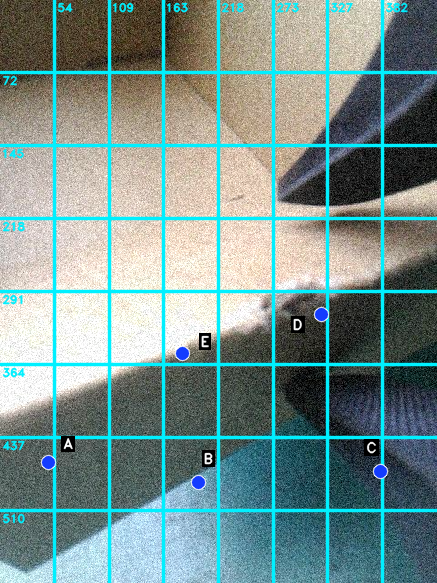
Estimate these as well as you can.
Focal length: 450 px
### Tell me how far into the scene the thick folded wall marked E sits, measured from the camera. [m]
0.088 m

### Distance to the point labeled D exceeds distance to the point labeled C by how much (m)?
0.026 m

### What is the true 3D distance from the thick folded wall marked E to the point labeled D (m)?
0.034 m

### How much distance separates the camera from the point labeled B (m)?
0.284 m

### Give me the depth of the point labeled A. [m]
0.090 m

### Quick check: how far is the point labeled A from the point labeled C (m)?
0.061 m

